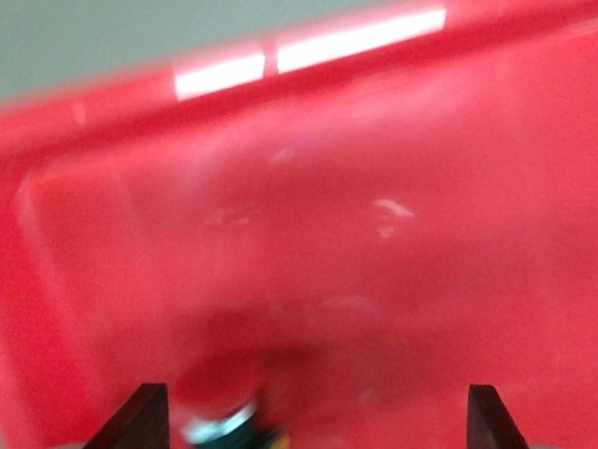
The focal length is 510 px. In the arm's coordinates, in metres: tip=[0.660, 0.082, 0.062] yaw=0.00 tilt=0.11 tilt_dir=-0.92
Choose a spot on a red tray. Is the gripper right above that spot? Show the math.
Red tray: pixel (495, 181)
Spot straight below the gripper: (318, 316)
Error right in the picture ≈ 0.080 m
Error up in the picture ≈ 0.059 m
Picture right, in the arm's axes = (cos(yaw), sin(yaw)) = (cos(0.00), sin(0.00)) = (1.000, 0.000)
Picture up, in the arm's axes = (-sin(yaw), cos(yaw)) = (0.000, 1.000)
Move = error right × picture right + error up × picture up = 0.080 × (1.000, 0.000) + 0.059 × (0.000, 1.000) = (0.080, 0.059) m
Goal = tip + move = (0.660, 0.082) + (0.080, 0.059) = (0.740, 0.141) m
Distance to move = √(0.080² + 0.059²) = 0.099 m
Lined up (within 0.02 m)? 0.099 ≥ 0.02, so no
